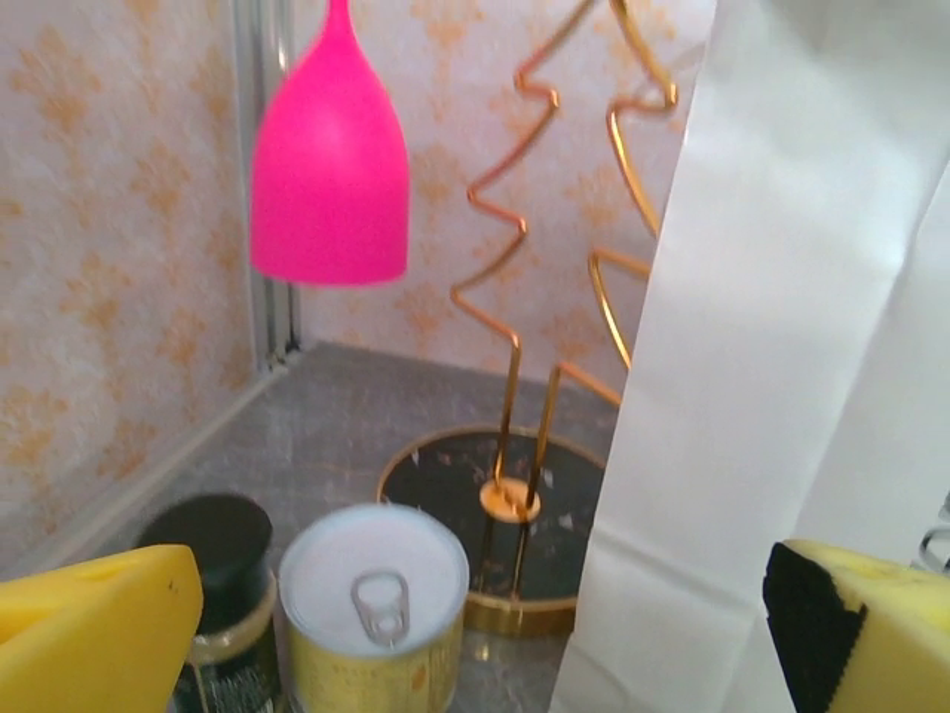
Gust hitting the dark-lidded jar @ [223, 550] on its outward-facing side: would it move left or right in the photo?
right
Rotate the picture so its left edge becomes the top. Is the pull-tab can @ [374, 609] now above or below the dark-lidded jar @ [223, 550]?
below
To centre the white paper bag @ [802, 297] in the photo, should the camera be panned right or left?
right
